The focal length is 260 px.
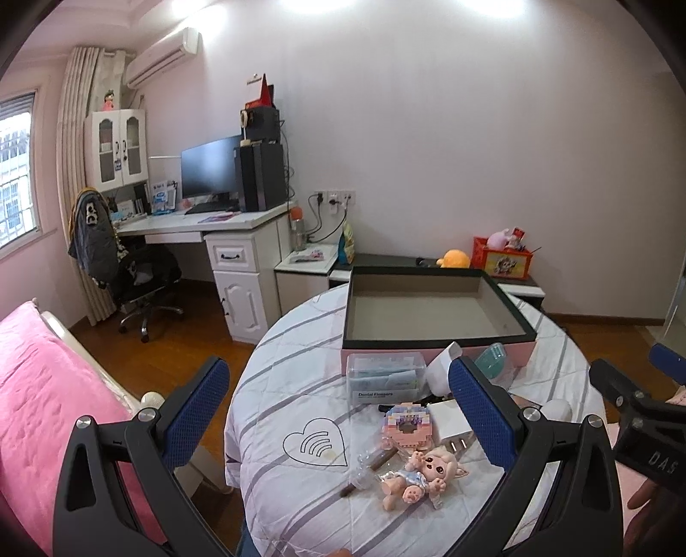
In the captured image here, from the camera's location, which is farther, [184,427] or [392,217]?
[392,217]

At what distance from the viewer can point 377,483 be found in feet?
0.636

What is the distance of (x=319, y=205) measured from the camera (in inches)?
61.54

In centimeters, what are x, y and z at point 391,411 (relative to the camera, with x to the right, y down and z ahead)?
(5.6, 13.3, 24.5)

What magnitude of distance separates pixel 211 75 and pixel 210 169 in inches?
31.34

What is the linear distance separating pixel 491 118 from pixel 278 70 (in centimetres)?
132.2

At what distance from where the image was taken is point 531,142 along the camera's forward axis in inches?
42.41

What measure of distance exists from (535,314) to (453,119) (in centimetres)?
125.1

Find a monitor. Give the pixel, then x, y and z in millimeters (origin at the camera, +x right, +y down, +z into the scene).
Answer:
(210,172), at (-818, -716, 1469)

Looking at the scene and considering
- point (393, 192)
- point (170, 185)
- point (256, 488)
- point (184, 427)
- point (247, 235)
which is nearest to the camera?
point (184, 427)

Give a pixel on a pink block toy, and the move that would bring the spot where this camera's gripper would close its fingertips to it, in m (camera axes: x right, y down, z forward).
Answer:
[407,429], offset (0.072, 0.113, 0.100)

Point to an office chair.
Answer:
[129, 274]

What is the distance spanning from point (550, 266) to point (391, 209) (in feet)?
3.821

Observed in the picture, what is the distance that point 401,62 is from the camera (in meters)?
1.082

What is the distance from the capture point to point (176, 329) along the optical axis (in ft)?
5.205

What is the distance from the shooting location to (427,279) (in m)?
0.514

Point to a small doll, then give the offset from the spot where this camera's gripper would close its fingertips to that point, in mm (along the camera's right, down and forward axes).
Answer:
(422, 471), offset (76, 133, 50)

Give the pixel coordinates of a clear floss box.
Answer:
(386, 377)

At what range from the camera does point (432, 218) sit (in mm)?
1442

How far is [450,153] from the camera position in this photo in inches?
49.52

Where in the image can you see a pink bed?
(39, 399)

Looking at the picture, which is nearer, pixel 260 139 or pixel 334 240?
pixel 260 139

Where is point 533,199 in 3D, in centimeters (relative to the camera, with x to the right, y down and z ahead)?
(118.7, -50.2, 121.7)
